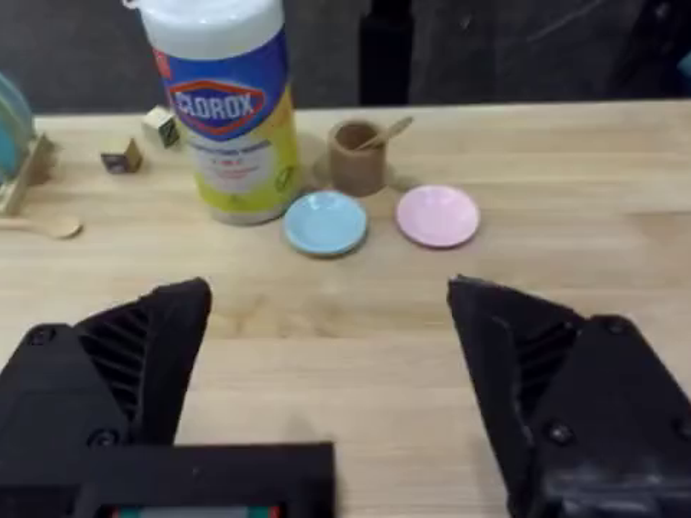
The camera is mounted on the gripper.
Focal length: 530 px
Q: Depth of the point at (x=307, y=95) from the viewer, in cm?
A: Approx. 213.8 cm
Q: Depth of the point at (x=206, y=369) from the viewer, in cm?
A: Approx. 43.3 cm
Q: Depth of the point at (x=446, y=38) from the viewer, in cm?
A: Approx. 237.5 cm
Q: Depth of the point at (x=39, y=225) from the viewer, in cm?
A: Approx. 52.3 cm
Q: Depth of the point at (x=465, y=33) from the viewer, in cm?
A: Approx. 239.0 cm
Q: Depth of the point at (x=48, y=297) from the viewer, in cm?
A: Approx. 47.6 cm
